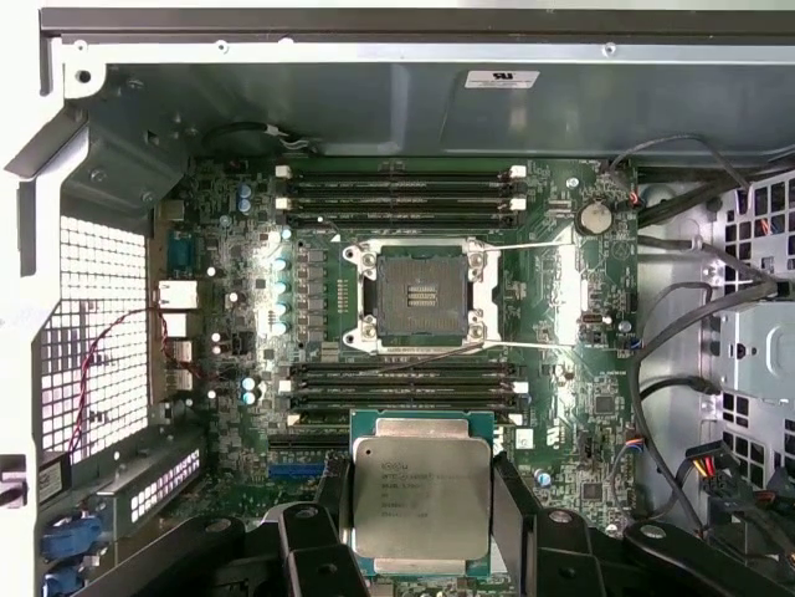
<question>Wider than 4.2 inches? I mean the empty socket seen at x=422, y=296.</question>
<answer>Nope</answer>
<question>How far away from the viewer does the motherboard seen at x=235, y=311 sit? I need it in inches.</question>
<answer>Around 12.8 inches</answer>
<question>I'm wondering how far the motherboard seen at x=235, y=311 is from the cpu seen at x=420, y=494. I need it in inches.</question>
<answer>Around 8.5 inches</answer>
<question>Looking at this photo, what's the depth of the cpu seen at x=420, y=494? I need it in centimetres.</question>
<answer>Around 15.0 centimetres</answer>
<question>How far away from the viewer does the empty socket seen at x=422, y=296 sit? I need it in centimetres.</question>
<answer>Around 32.3 centimetres</answer>
